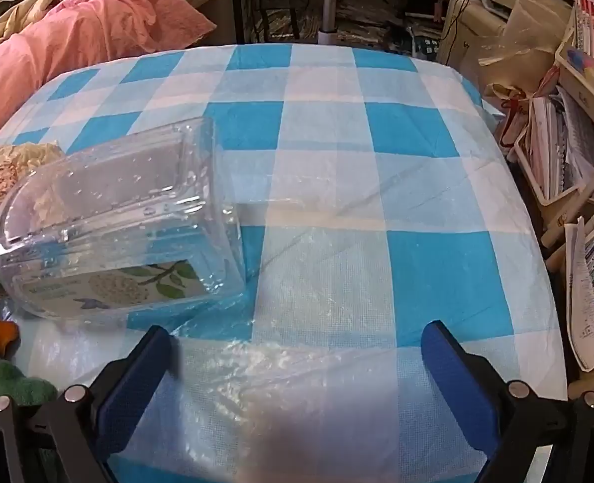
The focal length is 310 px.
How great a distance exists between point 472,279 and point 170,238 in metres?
0.124

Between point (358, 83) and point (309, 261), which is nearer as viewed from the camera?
point (309, 261)

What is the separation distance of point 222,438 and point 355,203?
0.390ft

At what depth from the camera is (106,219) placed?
0.264 ft

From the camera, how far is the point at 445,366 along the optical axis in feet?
0.285

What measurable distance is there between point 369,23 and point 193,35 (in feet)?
3.038

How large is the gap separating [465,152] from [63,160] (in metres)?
0.218

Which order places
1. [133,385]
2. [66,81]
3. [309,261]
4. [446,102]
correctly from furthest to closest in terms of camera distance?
[66,81] > [446,102] > [309,261] > [133,385]

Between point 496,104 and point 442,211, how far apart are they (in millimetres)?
782

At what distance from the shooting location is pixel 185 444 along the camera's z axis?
0.088 metres

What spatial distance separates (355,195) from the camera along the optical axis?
0.150m

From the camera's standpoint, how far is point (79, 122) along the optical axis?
0.201m

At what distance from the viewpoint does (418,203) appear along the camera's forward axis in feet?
0.483

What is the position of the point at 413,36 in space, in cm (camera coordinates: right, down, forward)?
(49.8, -87.5, 102.5)

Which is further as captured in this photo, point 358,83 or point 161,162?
point 358,83

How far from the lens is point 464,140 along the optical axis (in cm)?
17.6

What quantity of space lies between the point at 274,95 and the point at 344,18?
4.150ft

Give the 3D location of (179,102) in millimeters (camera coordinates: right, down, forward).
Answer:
(-89, -105, 203)

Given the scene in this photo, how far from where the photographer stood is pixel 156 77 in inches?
9.12

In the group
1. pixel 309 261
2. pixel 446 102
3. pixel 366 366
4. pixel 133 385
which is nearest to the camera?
pixel 133 385

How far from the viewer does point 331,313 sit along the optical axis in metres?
0.117

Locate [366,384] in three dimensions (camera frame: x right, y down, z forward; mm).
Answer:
(26, 52, 101)
